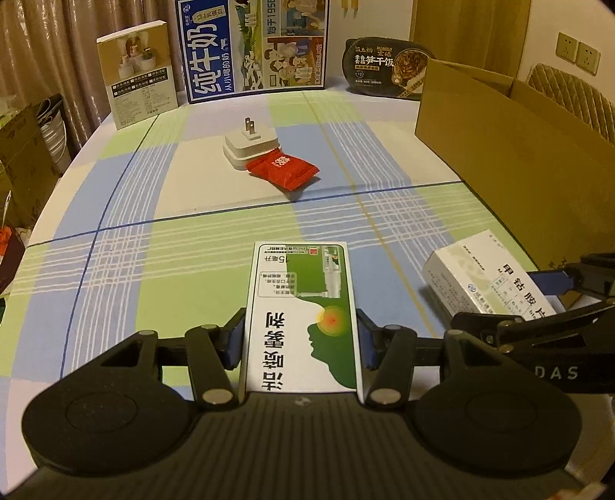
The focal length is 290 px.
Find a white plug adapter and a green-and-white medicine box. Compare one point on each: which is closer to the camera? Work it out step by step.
White plug adapter: pixel (252, 148), depth ≈ 31.2 cm
Green-and-white medicine box: pixel (304, 315), depth ≈ 13.3 cm
Comparison: 13.3 < 31.2
Answer: green-and-white medicine box
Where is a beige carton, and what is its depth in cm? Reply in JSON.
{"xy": [138, 73], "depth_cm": 38.1}
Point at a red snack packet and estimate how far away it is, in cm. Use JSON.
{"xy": [285, 169], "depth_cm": 29.3}
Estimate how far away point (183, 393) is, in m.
0.16
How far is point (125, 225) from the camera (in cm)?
26.2
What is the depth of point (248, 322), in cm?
13.1
